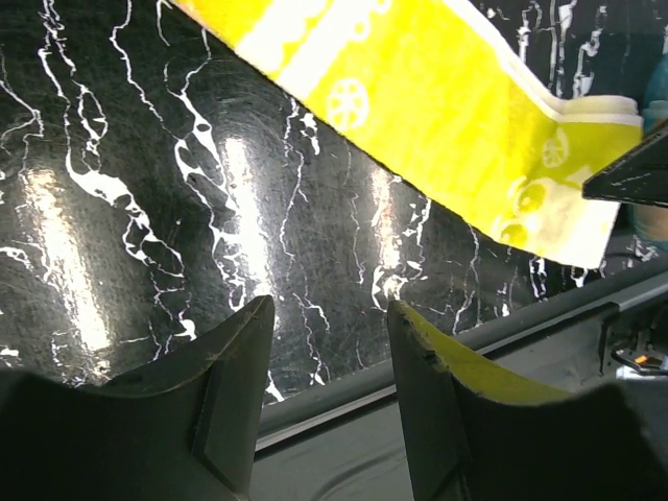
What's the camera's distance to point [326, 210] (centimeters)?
28.1 centimeters
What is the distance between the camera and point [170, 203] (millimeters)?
238 millimeters
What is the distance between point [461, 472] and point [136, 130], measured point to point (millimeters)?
227 millimeters
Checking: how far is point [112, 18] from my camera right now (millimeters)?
205 millimeters
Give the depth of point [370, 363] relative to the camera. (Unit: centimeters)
33.2 centimeters
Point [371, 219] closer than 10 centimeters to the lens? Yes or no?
No
